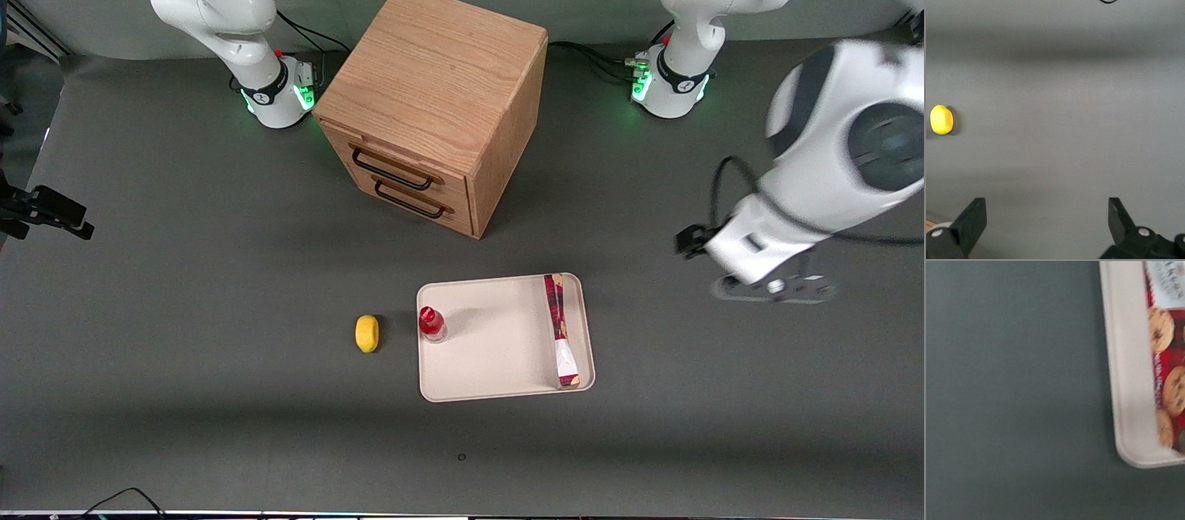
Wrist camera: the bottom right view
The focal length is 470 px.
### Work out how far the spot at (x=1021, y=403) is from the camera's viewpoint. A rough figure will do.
52 centimeters

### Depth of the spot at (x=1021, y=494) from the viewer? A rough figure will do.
54 centimeters

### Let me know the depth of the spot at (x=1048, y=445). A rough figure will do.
53 centimeters

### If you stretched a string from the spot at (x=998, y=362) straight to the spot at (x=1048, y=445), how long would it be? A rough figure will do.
11 centimeters

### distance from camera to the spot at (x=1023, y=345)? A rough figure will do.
51 centimeters

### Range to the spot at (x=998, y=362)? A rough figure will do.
51 centimeters

